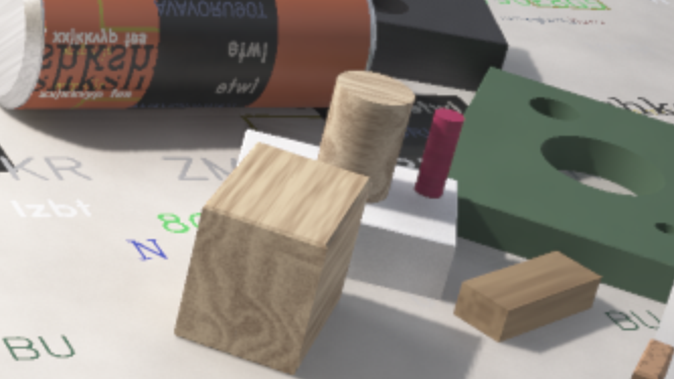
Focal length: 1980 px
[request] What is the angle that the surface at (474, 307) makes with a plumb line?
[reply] 0°
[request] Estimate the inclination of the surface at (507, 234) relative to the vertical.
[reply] 0°
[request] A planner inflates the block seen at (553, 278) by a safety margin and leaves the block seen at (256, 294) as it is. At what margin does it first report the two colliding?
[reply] 0.036 meters
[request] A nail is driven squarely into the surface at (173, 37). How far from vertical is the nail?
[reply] 71°
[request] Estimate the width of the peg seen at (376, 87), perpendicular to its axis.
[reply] 0.024 meters
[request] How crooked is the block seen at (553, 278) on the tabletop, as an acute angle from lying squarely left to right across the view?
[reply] 47°
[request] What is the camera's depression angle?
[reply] 24°
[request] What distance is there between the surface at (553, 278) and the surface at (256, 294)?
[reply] 0.117 meters
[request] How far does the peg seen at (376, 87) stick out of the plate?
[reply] 0.034 meters
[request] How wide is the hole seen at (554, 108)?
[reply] 0.020 meters
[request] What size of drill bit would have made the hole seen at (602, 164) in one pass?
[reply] 0.046 meters
